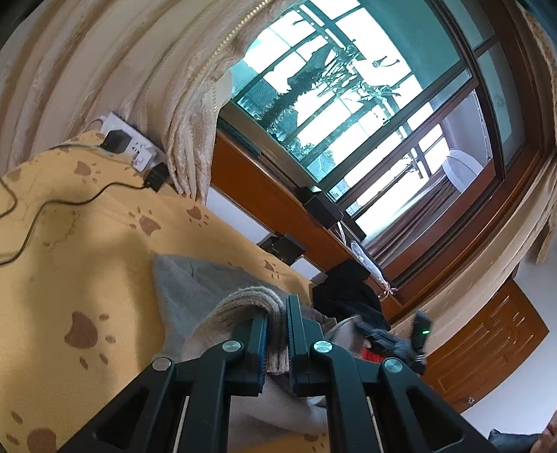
Operator: Tell me how far into the scene pixel (130, 142) sits, measured from the camera. Use inches. No need to be exact.
Robot: Roughly 16 inches
Operator: For this image, determine the depth of pixel (155, 223). Use inches. No need to be exact.
Robot: Roughly 14 inches
Operator: From pixel (136, 151), how far is pixel (397, 186) (inches)? No need to be exact.
Robot: Roughly 109 inches
Operator: Which is farther out, pixel (186, 267) or pixel (136, 151)?
Robot: Pixel (136, 151)
Operator: What's the z-distance of pixel (254, 303) from the camera (inches)? No need to be exact.
Robot: Roughly 4 inches
Operator: How far back from the lens is pixel (456, 183) (inches)? No need to be exact.
Robot: Roughly 63 inches
Operator: Are the camera and pixel (397, 186) separated by more than 200 inches?
Robot: No
